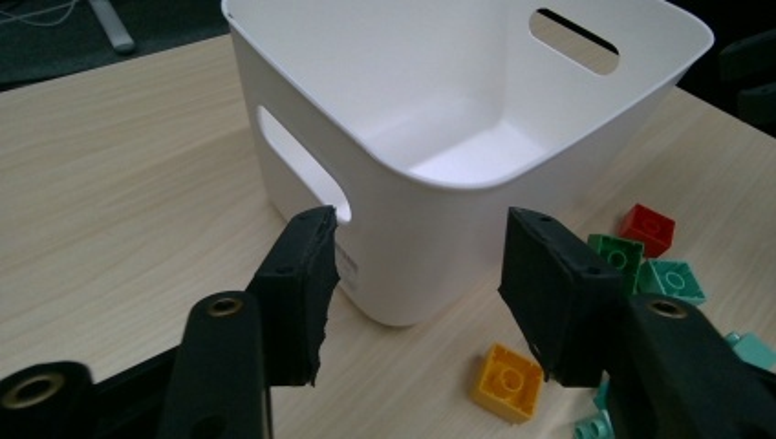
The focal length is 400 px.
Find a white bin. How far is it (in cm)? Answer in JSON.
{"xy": [456, 125], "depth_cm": 38.7}
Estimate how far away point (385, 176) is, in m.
0.141
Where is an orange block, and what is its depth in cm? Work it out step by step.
Pixel: (507, 386)
Edges: (480, 370), (536, 399)
Size in the image = √((536 - 480)² + (399 - 370)²) = 63 px
True size ≈ 3.5 cm
Depth = focal length · true size / size in the image = 400 · 3.5 / 63 = 22.2 cm
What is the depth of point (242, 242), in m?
0.284
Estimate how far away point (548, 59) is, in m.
0.337
